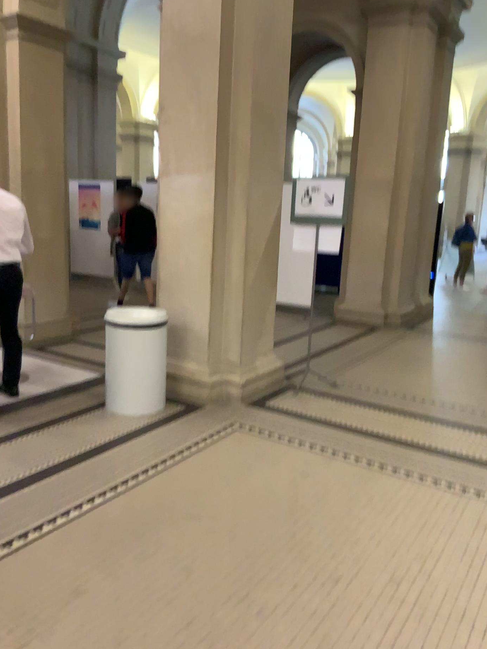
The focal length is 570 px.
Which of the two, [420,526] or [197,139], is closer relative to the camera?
[420,526]

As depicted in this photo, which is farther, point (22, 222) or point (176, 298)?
point (176, 298)

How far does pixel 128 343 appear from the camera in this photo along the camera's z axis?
159 inches

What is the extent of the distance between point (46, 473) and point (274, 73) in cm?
319

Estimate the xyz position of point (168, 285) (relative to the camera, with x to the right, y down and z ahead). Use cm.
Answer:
(-61, -31, 459)

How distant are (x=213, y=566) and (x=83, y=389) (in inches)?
102

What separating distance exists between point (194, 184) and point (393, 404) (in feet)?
7.78

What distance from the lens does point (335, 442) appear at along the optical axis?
3834 mm

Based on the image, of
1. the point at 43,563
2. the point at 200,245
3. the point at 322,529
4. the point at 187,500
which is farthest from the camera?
the point at 200,245

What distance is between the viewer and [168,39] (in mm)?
4218

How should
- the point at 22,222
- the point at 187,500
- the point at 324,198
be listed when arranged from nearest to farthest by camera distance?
the point at 187,500, the point at 22,222, the point at 324,198

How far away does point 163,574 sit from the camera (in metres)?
2.36

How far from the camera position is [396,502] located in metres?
3.03

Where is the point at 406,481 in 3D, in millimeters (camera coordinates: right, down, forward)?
(950, 914, 3292)

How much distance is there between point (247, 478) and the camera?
3238mm

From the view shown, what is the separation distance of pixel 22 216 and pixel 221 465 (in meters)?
2.27

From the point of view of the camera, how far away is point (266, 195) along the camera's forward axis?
446cm

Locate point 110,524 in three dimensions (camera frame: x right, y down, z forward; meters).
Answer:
(-0.63, 0.95, 2.71)

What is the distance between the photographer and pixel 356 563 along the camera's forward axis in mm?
2490

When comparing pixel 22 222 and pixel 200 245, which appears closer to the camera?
pixel 22 222

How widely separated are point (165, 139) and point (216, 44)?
2.62 ft

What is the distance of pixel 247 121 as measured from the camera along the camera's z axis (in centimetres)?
424

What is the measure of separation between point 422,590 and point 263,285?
2781 mm
